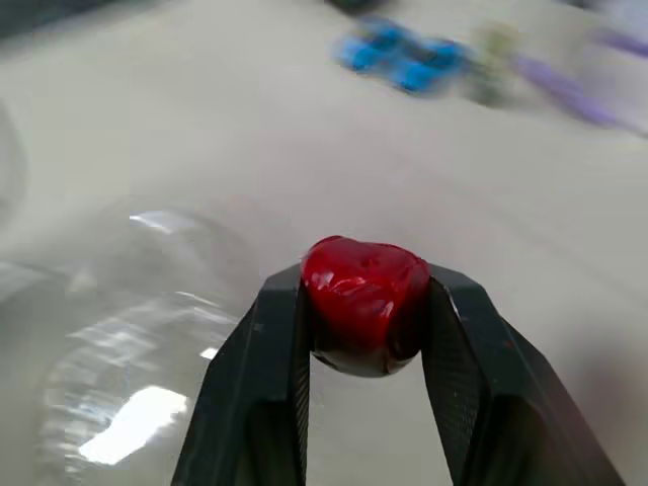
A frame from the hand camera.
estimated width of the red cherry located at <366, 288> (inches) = 0.9
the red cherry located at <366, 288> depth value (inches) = 2.9
